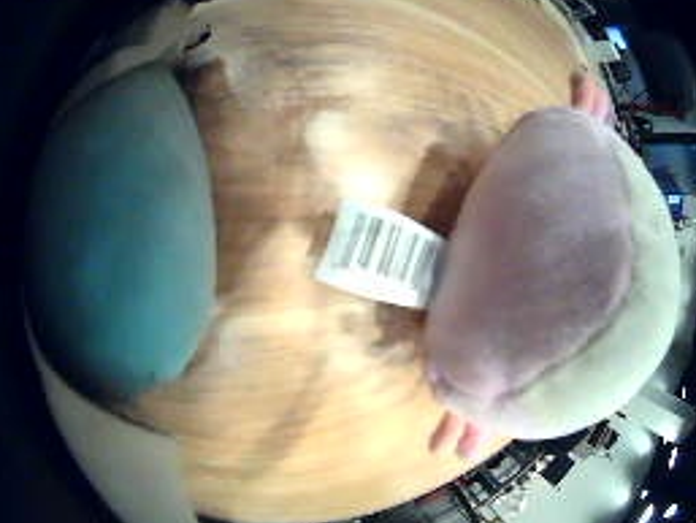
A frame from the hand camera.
**What's the depth of the spot at <450, 136> in this frame?**
Somewhere near 76 mm.

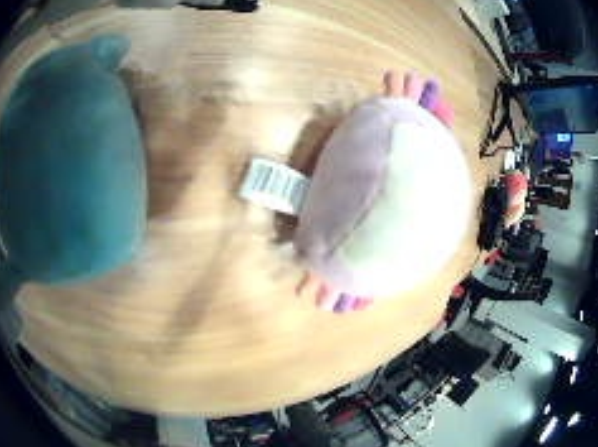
**What's the depth of the spot at <369, 66> in this frame?**
Somewhere near 124 mm.

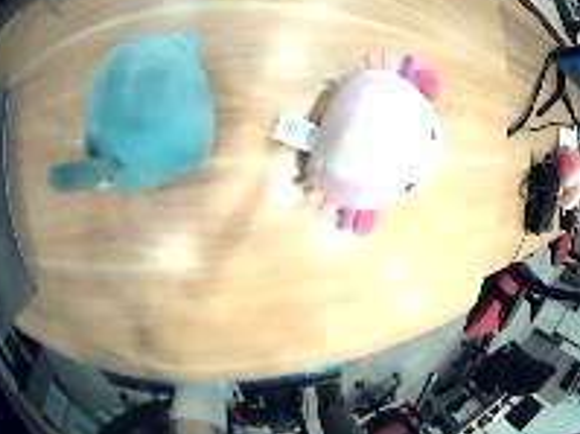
**What's the depth of the spot at <394, 176> in this frame?**
Somewhere near 144 mm.

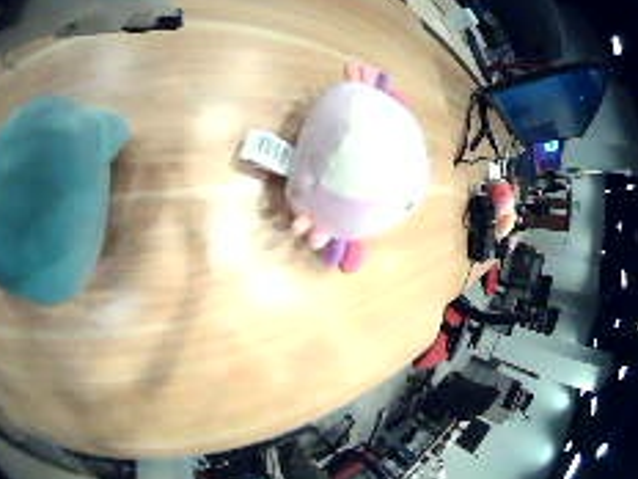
**What's the depth of the spot at <389, 53> in this frame?**
Somewhere near 229 mm.

